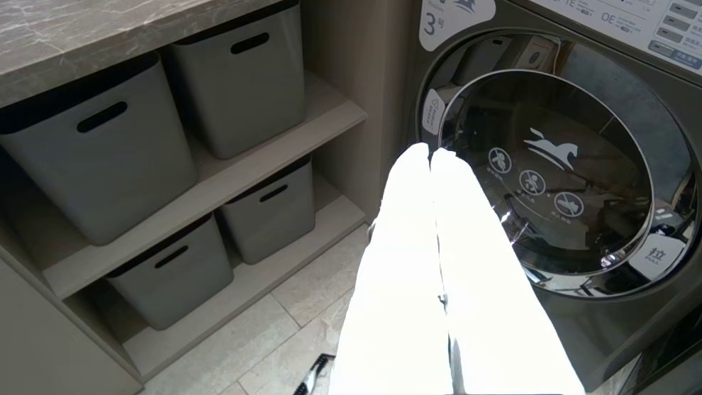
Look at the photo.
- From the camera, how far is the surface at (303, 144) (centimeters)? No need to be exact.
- 108 centimeters.
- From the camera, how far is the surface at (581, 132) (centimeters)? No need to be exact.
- 71 centimeters.
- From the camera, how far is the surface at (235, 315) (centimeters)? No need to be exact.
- 128 centimeters.
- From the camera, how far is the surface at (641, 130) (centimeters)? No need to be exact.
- 63 centimeters.
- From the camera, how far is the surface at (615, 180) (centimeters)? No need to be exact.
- 71 centimeters.
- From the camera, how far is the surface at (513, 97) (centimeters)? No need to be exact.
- 77 centimeters.
